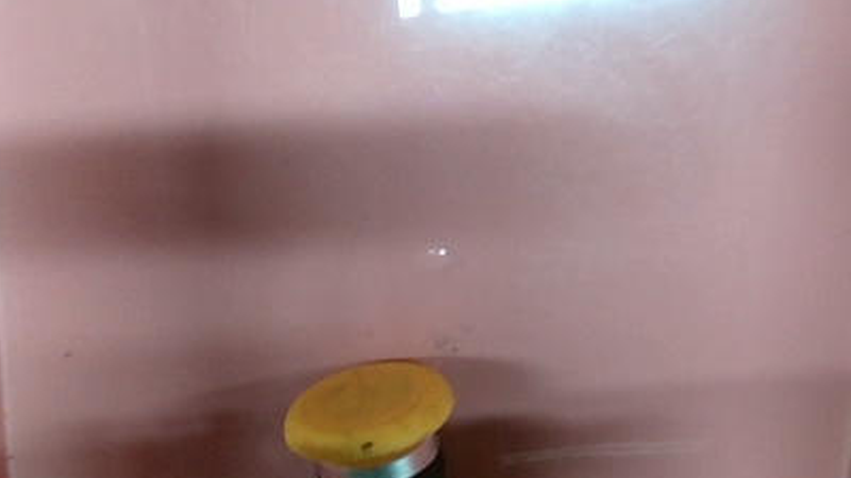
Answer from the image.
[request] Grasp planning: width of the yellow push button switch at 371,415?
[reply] Approximately 1.5 inches.
